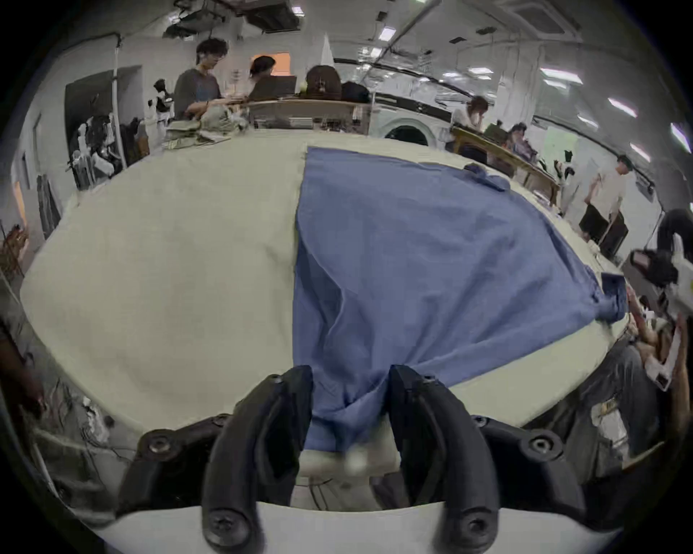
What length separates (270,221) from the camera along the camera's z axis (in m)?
0.181

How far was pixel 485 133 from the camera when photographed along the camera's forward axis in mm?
1339

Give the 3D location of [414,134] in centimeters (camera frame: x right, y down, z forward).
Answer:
(48.2, -101.9, 118.0)

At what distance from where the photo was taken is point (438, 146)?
1222 mm

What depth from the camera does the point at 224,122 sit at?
513 mm

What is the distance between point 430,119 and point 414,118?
124mm

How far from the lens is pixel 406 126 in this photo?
1.133 meters

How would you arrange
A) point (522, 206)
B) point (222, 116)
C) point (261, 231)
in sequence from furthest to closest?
point (222, 116) → point (522, 206) → point (261, 231)

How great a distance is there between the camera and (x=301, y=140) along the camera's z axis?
454mm

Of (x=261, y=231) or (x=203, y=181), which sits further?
(x=203, y=181)

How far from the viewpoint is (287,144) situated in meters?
0.401

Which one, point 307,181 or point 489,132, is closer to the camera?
point 307,181

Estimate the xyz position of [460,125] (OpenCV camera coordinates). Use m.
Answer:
(0.863, -1.162, 1.126)

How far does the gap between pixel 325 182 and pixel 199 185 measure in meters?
0.178

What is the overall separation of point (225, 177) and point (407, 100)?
4.570ft

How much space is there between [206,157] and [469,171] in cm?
66.9

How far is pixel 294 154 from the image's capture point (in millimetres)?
338

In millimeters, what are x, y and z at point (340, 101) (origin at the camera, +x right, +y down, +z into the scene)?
(-38, -1111, 981)

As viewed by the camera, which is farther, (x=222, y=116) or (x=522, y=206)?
(x=222, y=116)

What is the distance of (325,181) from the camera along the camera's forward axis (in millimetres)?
249

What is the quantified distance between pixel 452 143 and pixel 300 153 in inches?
58.26

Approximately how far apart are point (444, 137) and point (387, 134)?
0.433 m

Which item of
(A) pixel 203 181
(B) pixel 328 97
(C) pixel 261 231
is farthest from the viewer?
(B) pixel 328 97
